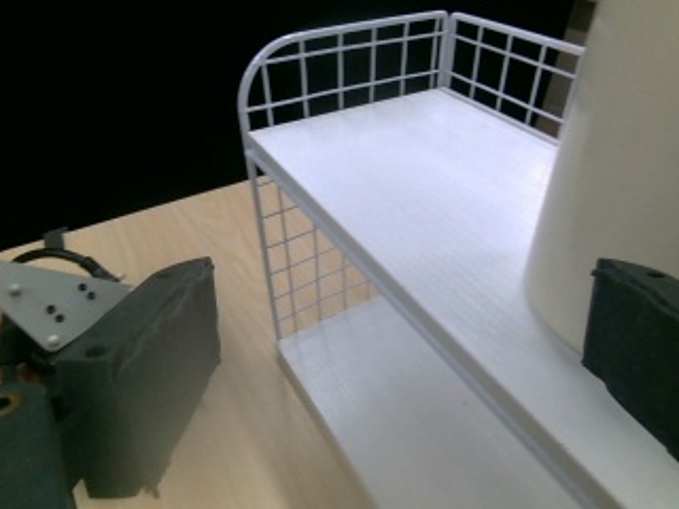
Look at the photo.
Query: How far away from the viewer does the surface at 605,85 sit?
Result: 0.110 m
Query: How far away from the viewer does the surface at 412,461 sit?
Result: 0.309 m
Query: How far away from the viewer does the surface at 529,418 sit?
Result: 0.130 m
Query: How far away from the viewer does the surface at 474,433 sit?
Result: 0.323 m
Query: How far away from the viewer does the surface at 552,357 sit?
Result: 0.143 m
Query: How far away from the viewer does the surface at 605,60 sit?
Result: 0.109 m
